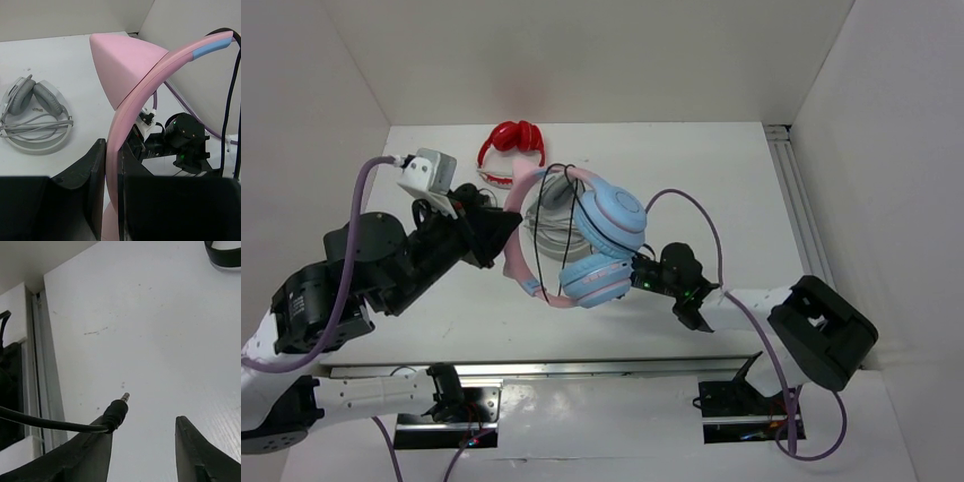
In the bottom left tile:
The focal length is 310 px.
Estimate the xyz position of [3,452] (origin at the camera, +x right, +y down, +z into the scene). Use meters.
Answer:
(-0.142, 0.112, 0.388)

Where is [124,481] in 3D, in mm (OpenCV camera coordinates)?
(3, 117, 296)

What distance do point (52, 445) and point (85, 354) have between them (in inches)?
5.23

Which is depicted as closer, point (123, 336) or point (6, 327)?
point (123, 336)

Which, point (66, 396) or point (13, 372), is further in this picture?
point (13, 372)

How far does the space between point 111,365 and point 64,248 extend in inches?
13.42

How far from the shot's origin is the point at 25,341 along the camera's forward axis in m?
0.54

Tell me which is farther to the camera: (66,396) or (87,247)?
(87,247)

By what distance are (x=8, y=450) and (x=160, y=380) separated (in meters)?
0.20

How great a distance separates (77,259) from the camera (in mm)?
644

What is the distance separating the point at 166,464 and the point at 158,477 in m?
0.01

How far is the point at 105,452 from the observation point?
0.13 metres

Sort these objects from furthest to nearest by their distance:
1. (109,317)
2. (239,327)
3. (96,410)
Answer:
1. (109,317)
2. (96,410)
3. (239,327)

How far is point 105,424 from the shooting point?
0.13m

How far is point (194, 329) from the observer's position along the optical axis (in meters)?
0.38

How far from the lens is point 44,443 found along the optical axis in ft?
1.26

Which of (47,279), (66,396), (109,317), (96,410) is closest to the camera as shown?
(96,410)

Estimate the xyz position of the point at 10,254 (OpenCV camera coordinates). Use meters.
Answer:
(-0.206, -0.201, 0.628)

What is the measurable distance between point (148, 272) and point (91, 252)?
186 mm

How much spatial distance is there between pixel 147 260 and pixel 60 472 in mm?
489

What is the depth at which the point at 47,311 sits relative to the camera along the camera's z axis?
1.932 feet

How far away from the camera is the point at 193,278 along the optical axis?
1.440ft

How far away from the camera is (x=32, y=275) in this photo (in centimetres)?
66.5
